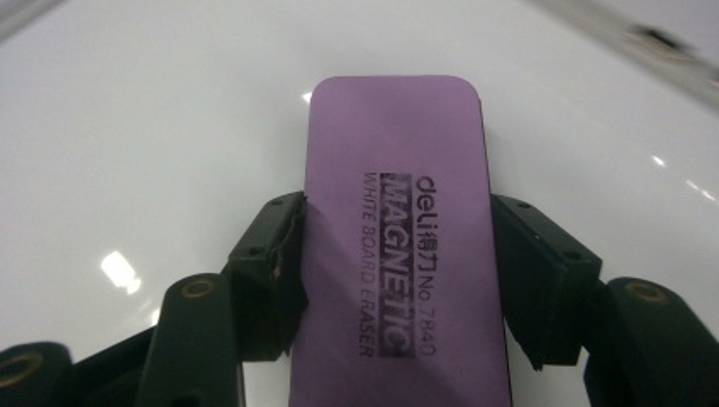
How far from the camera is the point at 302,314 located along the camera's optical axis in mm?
79

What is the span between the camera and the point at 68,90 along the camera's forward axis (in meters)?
0.15

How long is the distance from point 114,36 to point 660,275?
227mm

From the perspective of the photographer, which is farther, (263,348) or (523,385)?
(523,385)

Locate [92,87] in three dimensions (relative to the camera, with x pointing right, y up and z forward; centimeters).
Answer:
(-10.9, 4.7, 14.9)

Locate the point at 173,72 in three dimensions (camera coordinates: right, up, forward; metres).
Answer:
(-0.076, 0.054, 0.150)

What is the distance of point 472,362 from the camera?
7.4 cm

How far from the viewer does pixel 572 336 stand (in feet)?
0.22

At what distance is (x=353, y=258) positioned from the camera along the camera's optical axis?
81mm

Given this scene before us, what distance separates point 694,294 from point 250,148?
0.16 metres

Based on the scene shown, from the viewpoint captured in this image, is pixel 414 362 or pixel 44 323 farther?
pixel 44 323

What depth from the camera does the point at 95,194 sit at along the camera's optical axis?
5.26 inches

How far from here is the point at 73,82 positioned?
0.15m

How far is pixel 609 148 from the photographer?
13.2 centimetres

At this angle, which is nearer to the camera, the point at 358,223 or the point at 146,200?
the point at 358,223

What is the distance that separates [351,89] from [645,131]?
0.11 metres

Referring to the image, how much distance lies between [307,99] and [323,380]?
104 mm

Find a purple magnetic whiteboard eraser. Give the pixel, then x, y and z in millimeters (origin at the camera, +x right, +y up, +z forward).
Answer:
(399, 153), at (10, 12, 88)
